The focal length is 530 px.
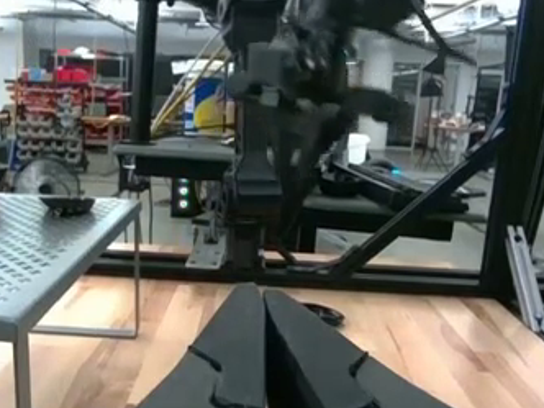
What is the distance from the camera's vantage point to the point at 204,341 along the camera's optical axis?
0.257 feet

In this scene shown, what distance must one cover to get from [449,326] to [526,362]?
0.097 meters

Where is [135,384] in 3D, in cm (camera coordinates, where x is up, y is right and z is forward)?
(-16.8, -12.8, 47.8)

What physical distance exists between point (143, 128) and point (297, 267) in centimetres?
58.9

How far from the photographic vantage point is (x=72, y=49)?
14.455ft

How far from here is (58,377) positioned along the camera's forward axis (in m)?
0.476

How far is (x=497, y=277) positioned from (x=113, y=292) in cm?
52.7

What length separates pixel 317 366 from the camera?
73mm

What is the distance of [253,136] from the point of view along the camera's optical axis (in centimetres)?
73.4

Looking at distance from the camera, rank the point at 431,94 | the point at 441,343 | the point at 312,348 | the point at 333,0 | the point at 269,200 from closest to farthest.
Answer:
the point at 312,348 < the point at 333,0 < the point at 441,343 < the point at 269,200 < the point at 431,94

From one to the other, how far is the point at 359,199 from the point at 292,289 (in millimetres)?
402

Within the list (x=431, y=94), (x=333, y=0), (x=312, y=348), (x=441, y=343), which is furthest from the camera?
(x=431, y=94)

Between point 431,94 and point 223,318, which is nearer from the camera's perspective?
point 223,318

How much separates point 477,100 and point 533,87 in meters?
3.439

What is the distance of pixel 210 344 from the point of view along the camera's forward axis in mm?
77

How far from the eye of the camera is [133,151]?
115.6cm

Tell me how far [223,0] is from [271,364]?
714 millimetres

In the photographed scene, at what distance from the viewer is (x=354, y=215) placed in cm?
104.8

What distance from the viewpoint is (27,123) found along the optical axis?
3.588m

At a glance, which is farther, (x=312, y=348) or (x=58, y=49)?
(x=58, y=49)

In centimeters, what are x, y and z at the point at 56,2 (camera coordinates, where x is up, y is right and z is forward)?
(168.4, -180.3, 429.8)

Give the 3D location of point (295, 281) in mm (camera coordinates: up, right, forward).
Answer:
(-111, 32, 767)

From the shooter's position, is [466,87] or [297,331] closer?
[297,331]
